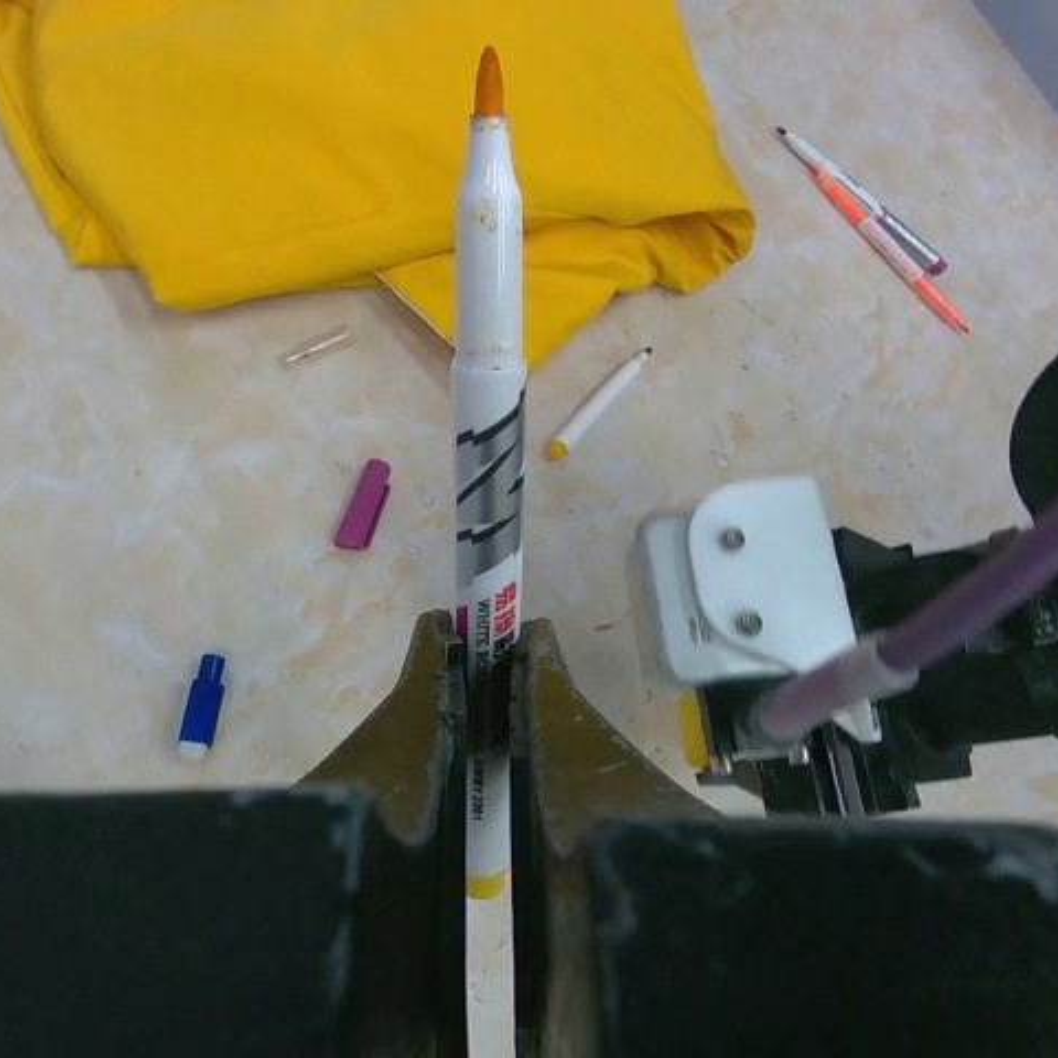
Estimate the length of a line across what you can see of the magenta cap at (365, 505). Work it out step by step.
Real size ≈ 4.1 cm
Edge pixels: (349, 549), (383, 461)
Size in pixels = √((383 - 349)² + (549 - 461)²) = 94 px
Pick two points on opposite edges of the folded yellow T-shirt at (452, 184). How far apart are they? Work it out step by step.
Real size ≈ 32.9 cm
Edge pixels: (29, 184), (739, 184)
Size in pixels = 739 - 29 = 710 px
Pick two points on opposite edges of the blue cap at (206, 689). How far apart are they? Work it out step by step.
Real size ≈ 3.8 cm
Edge pixels: (192, 757), (215, 652)
Size in pixels = √((215 - 192)² + (757 - 652)²) = 107 px
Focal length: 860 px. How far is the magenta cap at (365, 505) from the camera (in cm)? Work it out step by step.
Depth = focal length × real size / size in pixels = 860 × 4.1 / 94 = 37.5 cm
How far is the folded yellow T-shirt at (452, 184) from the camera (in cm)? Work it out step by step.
Depth = focal length × real size / size in pixels = 860 × 32.9 / 710 = 39.9 cm
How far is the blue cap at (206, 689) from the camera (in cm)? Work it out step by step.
Depth = focal length × real size / size in pixels = 860 × 3.8 / 107 = 30.5 cm
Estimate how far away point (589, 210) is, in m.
0.397
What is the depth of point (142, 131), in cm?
36.1
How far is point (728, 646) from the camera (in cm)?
18.8
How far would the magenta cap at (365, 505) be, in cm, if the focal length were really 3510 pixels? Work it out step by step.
Depth = focal length × real size / size in pixels = 3510 × 4.1 / 94 = 153.1 cm
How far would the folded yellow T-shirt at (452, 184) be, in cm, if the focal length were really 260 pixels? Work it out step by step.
Depth = focal length × real size / size in pixels = 260 × 32.9 / 710 = 12.0 cm
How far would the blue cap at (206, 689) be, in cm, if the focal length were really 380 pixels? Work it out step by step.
Depth = focal length × real size / size in pixels = 380 × 3.8 / 107 = 13.5 cm
